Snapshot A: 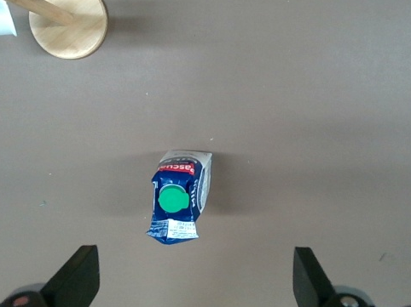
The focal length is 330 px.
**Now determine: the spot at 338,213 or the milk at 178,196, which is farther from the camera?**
The spot at 338,213

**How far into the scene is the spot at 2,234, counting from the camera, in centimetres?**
62.2 centimeters

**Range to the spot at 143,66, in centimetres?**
55.0 centimeters

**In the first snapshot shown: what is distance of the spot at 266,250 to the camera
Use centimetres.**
60.5 centimeters

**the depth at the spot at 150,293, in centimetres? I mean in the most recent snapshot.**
63.4 centimeters

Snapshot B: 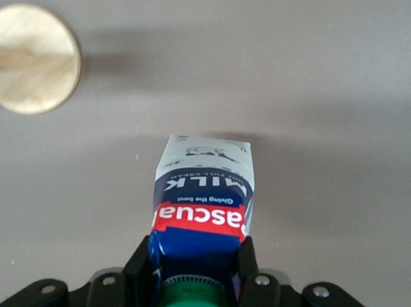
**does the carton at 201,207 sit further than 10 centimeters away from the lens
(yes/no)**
Yes

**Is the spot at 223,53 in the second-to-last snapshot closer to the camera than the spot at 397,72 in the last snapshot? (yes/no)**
No

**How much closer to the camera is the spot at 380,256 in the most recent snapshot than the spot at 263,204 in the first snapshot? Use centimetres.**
17.1 centimeters

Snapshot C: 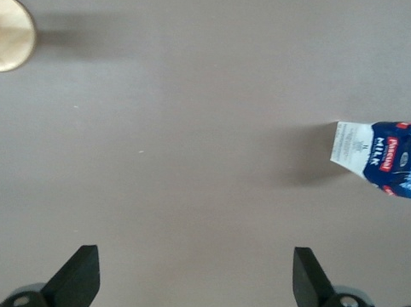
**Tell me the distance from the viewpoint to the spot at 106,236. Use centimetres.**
60.1 centimeters

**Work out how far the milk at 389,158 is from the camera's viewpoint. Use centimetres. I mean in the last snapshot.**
41.6 centimeters

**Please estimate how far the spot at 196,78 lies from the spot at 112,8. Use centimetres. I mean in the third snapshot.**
17.6 centimeters

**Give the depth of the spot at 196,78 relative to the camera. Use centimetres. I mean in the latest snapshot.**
55.4 centimeters

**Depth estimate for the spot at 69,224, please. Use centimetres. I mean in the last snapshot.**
59.8 centimeters

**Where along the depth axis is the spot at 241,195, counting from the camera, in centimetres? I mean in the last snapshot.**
58.6 centimeters

